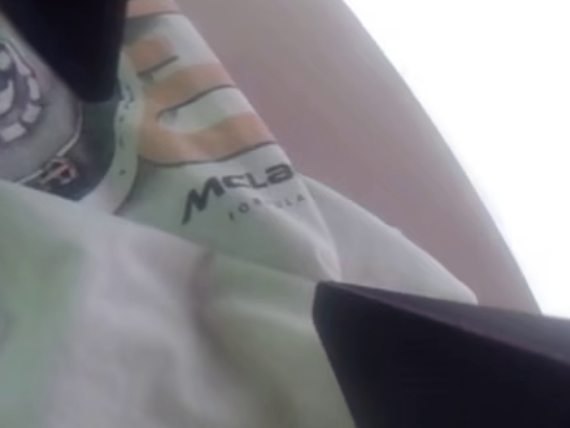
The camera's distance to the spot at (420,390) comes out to 7.6 cm.
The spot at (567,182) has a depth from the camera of 53.7 cm.
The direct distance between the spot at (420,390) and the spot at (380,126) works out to 28.8 cm.
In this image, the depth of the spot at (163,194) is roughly 20.2 cm.
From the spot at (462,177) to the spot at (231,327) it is 25.6 cm.
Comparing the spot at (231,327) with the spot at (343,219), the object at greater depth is the spot at (343,219).
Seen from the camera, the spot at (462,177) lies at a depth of 37.2 cm.
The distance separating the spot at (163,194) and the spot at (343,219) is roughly 7.1 cm.
